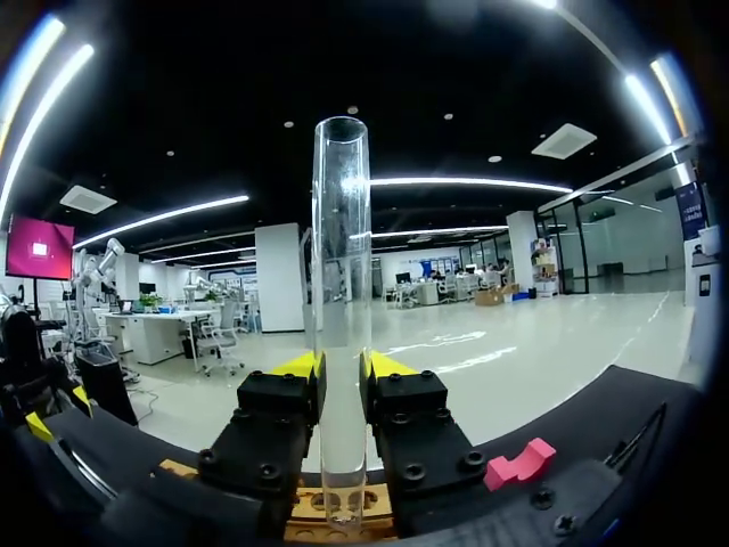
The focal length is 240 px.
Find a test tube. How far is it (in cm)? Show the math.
Location: (340, 202)
Edge pixels: (313, 323), (370, 323)
Size in the image = 370 - 313 = 57 px
Actual size ≈ 2.2 cm
Distance = focal length · actual size / size in the image = 240 · 2.2 / 57 = 9.3 cm
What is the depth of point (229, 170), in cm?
274.6
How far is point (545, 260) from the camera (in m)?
4.462
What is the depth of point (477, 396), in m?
1.610
